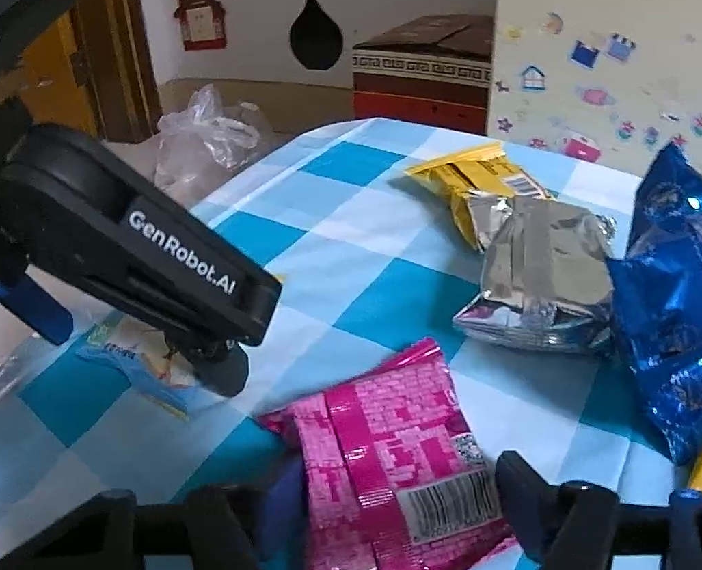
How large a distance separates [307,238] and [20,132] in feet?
0.597

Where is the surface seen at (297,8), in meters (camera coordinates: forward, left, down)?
(0.902, 0.117, -0.551)

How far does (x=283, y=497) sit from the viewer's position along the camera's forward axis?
107mm

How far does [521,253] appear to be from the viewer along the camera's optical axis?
0.200 metres

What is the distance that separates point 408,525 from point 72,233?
107 millimetres

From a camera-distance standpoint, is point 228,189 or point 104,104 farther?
point 104,104

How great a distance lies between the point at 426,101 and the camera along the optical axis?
0.552 meters

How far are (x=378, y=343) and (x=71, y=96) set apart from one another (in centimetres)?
133.1

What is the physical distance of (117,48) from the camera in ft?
3.290

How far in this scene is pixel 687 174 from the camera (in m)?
0.147

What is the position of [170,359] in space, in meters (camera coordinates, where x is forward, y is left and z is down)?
(0.190, 0.071, 0.028)

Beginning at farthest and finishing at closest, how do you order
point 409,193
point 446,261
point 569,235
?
point 409,193, point 446,261, point 569,235

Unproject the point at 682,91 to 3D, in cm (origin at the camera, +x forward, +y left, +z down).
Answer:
(25.7, -20.5, -13.1)

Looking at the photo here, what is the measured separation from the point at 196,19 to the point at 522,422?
3.846 feet

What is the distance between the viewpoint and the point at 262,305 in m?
0.131

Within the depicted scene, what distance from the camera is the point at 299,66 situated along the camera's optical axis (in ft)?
3.226

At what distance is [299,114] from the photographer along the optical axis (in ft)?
3.416

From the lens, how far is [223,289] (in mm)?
124

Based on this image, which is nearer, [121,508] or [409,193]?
[121,508]

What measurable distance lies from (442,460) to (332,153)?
267 mm

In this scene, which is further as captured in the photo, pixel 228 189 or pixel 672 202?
pixel 228 189

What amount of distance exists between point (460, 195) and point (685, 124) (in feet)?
0.559

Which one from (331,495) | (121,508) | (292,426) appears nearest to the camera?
(121,508)
